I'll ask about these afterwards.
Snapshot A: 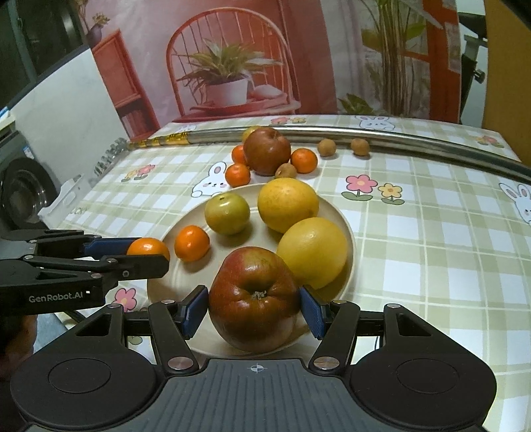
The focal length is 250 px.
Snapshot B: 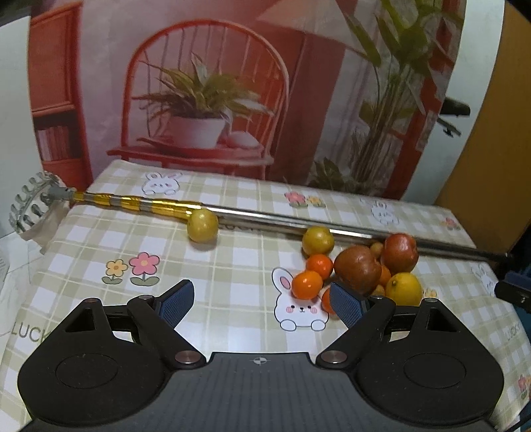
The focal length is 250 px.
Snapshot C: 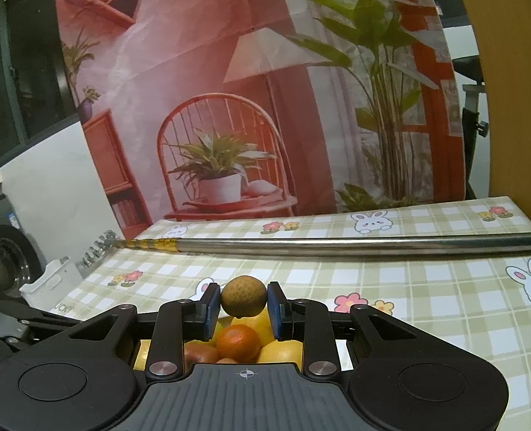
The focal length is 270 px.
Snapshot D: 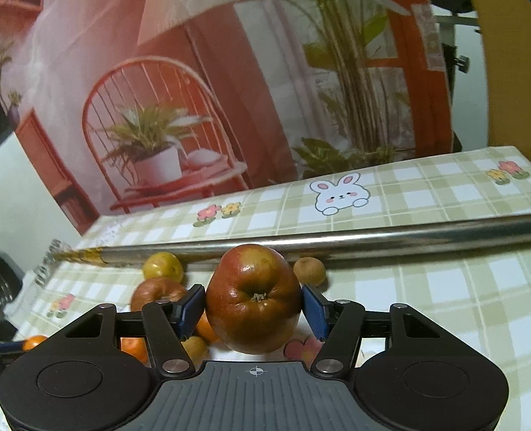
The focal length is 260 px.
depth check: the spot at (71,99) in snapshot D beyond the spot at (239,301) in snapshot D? Yep
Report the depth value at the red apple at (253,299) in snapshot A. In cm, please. 12.4 cm
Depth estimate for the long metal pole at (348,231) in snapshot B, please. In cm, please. 39.6 cm
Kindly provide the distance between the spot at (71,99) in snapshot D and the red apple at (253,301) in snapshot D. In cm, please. 78.1 cm
